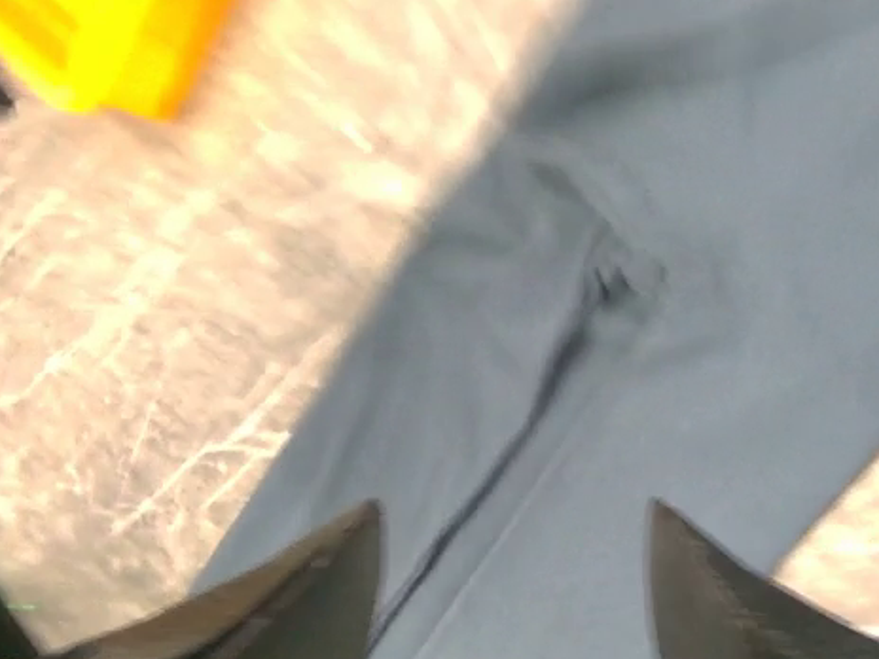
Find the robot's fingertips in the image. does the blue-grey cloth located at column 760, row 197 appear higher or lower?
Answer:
higher
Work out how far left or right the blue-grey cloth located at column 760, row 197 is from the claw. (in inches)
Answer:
3.9 inches right
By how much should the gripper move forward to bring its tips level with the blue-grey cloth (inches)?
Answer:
8.0 inches
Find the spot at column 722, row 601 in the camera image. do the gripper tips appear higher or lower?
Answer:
higher
